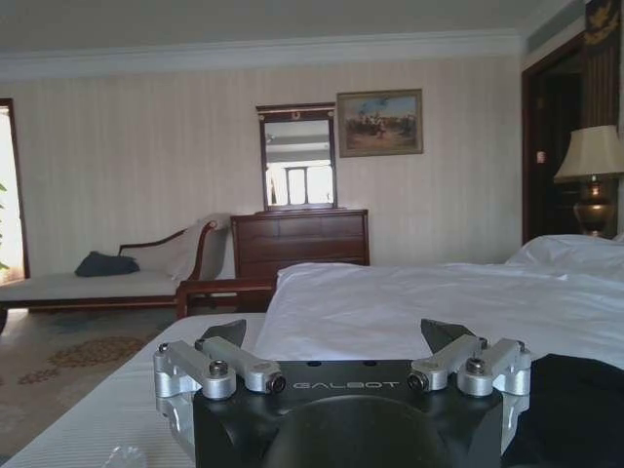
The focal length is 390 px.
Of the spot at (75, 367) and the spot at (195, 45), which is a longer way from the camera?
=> the spot at (195, 45)
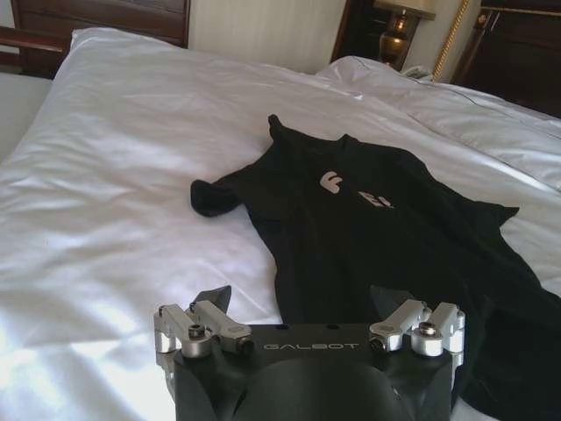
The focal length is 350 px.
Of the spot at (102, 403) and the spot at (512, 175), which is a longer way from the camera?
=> the spot at (512, 175)
